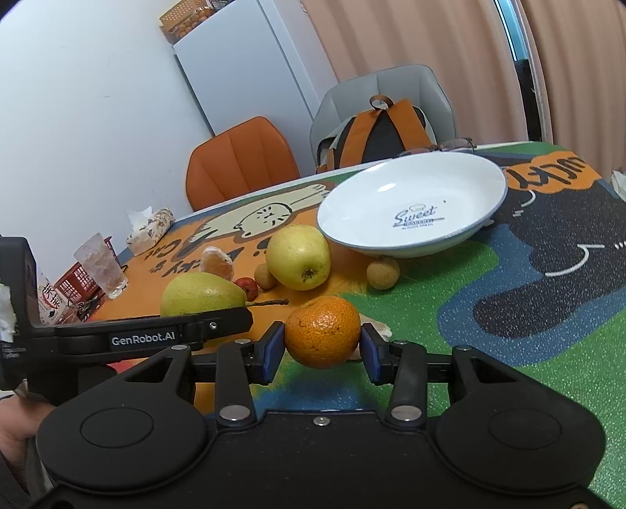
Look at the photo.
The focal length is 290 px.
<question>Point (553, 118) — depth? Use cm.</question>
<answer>~100.9 cm</answer>
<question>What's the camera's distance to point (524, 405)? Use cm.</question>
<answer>~5.0 cm</answer>
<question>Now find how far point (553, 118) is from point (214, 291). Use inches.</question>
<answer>~66.1 in</answer>
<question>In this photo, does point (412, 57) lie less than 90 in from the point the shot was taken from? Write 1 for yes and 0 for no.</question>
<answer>1</answer>
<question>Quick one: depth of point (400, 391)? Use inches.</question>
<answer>~2.7 in</answer>
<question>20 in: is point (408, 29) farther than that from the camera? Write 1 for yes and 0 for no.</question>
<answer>1</answer>
